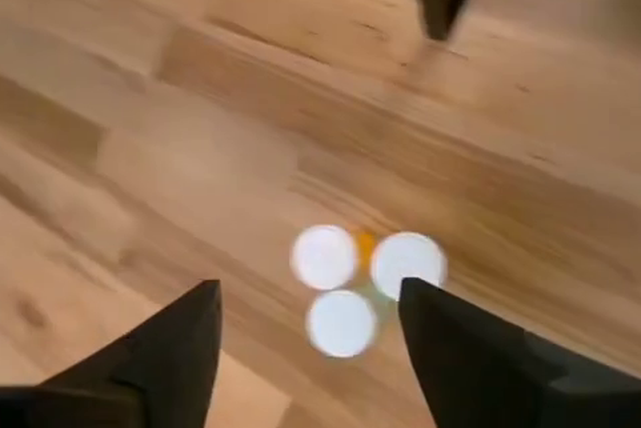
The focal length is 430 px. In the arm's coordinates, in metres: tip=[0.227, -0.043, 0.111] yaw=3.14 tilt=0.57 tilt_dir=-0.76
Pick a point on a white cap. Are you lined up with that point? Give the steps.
White cap: pixel (408, 256)
Spot straight below the gripper: (372, 273)
Gap right in the picture ≈ 0.012 m
Gap up in the picture ≈ 0.006 m
Picture right, in the arm's axes = (cos(yaw), sin(yaw)) = (cos(3.14), sin(3.14)) = (-1.000, 0.002)
Picture up, in the arm's axes = (-sin(yaw), cos(yaw)) = (-0.002, -1.000)
Move = gap right × picture right + gap up × picture up = 0.012 × (-1.000, 0.002) + 0.006 × (-0.002, -1.000) = (-0.012, -0.006) m
Target = tip + move = (0.227, -0.043) + (-0.012, -0.006) = (0.215, -0.049) m
Length of the move = √((-0.012)² + (-0.006)²) = 0.013 m
Lined up (within 0.02 m)? 0.013 < 0.02, so yes
